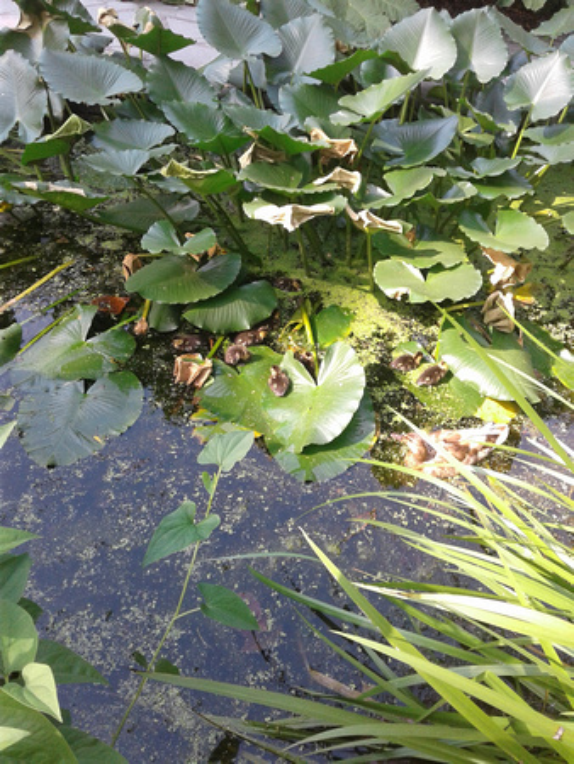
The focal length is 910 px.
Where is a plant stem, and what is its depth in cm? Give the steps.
Position in the image: (168, 627)
Edges: (114, 742), (219, 467)
Span in pixels = √((219 − 114)² + (742 − 467)²) = 294 px
Physical span ≈ 54.3 cm
Distance = focal length × physical span ÷ span in pixels = 910 × 54.3 ÷ 294 = 168.1 cm
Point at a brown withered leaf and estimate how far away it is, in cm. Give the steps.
Position in the image: (506, 269)
Edges: (483, 253), (523, 279)
Span in pixels = √((523 − 483)² + (279 − 253)²) = 48 px
Physical span ≈ 12.5 cm
Distance = focal length × physical span ÷ span in pixels = 910 × 12.5 ÷ 48 = 237.0 cm
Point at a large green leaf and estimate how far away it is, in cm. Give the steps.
Position in the image: (77, 416)
Edges: (22, 438), (141, 391)
Span in pixels = √((141 − 22)² + (438 − 391)²) = 128 px
Physical span ≈ 30.3 cm
Distance = focal length × physical span ÷ span in pixels = 910 × 30.3 ÷ 128 = 215.4 cm
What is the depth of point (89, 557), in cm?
194.1
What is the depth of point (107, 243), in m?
2.708
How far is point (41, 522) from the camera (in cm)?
199.7
